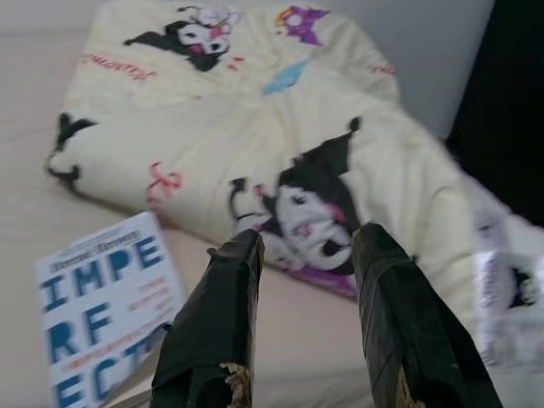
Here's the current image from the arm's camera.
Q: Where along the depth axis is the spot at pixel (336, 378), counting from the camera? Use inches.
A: Maybe 16.7 inches.
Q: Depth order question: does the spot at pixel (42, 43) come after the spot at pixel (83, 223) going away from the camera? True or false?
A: True
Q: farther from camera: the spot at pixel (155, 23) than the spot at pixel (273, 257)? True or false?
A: True
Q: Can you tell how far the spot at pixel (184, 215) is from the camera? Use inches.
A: About 18.9 inches.
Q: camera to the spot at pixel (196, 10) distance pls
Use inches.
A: Estimated at 34.1 inches.
